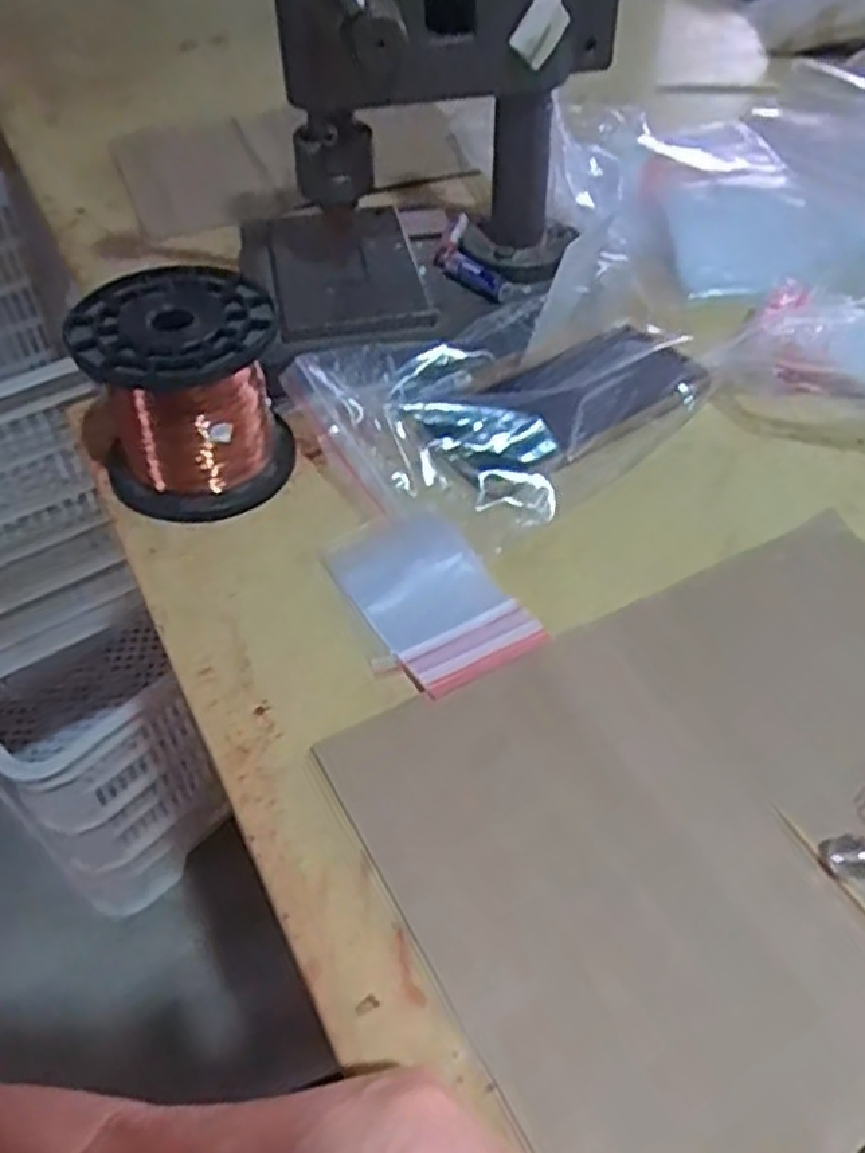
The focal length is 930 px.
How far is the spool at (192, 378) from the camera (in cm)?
47.1
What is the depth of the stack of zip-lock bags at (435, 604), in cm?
42.3
